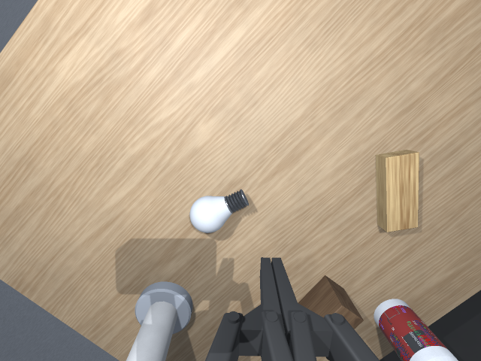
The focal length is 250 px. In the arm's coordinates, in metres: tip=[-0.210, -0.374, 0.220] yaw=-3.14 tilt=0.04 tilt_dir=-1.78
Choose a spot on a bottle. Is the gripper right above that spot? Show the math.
Bottle: at (409, 333)
Going straight down, the gripper lands at: (249, 175)
Offset right in the image ≈ 0.238 m
Offset up in the image ≈ -0.214 m
Image right, in the arm's axes = (cos(yaw), sin(yaw)) = (cos(-3.14), sin(-3.14)) = (-1.000, -0.002)
Image up, in the arm's axes = (-sin(yaw), cos(yaw)) = (0.002, -1.000)
Move = offset right × image right + offset up × image up = 0.238 × (-1.000, -0.002) + (-0.214) × (0.002, -1.000) = (-0.238, 0.214) m
Goal = tip + move = (-0.210, -0.374) + (-0.238, 0.214) = (-0.448, -0.160) m
Length of the move = √((-0.238)² + 0.214²) = 0.320 m
Lined up (within 0.02 m)? 0.320 ≥ 0.02, so no
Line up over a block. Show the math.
Block: at (397, 189)
Going straight down, the gripper lands at: (249, 175)
Offset right in the image ≈ 0.203 m
Offset up in the image ≈ -0.008 m
Image right, in the arm's axes = (cos(yaw), sin(yaw)) = (cos(-3.14), sin(-3.14)) = (-1.000, -0.002)
Image up, in the arm's axes = (-sin(yaw), cos(yaw)) = (0.002, -1.000)
Move = offset right × image right + offset up × image up = 0.203 × (-1.000, -0.002) + (-0.008) × (0.002, -1.000) = (-0.203, 0.008) m
Goal = tip + move = (-0.210, -0.374) + (-0.203, 0.008) = (-0.413, -0.366) m
Length of the move = √((-0.203)² + 0.008²) = 0.203 m
Lined up already (within 0.02 m)? 0.203 ≥ 0.02, so no
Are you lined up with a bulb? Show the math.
Bulb: at (216, 210)
Going straight down, the gripper lands at: (249, 175)
Offset right in the image ≈ -0.045 m
Offset up in the image ≈ -0.038 m
Image right, in the arm's axes = (cos(yaw), sin(yaw)) = (cos(-3.14), sin(-3.14)) = (-1.000, -0.002)
Image up, in the arm's axes = (-sin(yaw), cos(yaw)) = (0.002, -1.000)
Move = offset right × image right + offset up × image up = -0.045 × (-1.000, -0.002) + (-0.038) × (0.002, -1.000) = (0.045, 0.038) m
Goal = tip + move = (-0.210, -0.374) + (0.045, 0.038) = (-0.165, -0.336) m
Length of the move = √(0.045² + 0.038²) = 0.059 m
Lined up (within 0.02 m)? 0.059 ≥ 0.02, so no
